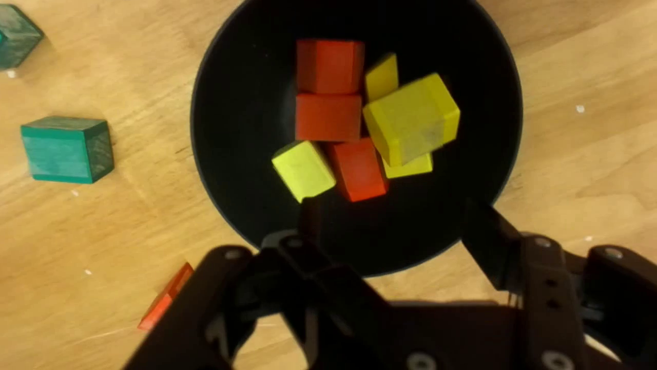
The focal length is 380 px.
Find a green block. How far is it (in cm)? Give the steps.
Pixel: (67, 143)
Endpoints: (67, 117), (67, 182)
Size in pixels = 182 - 117 = 65 px
Actual size ~ 4.3 cm
Distance = focal length * actual size / size in pixels = 380 * 4.3 / 65 = 25.1 cm
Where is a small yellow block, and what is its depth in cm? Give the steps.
Pixel: (302, 167)
Endpoints: (289, 144), (317, 194)
Size in pixels = sqrt((317 - 289)**2 + (194 - 144)**2) = 57 px
Actual size ~ 3.6 cm
Distance = focal length * actual size / size in pixels = 380 * 3.6 / 57 = 24.0 cm
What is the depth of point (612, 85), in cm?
24.5
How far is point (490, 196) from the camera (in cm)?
20.9
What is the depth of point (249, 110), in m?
0.24
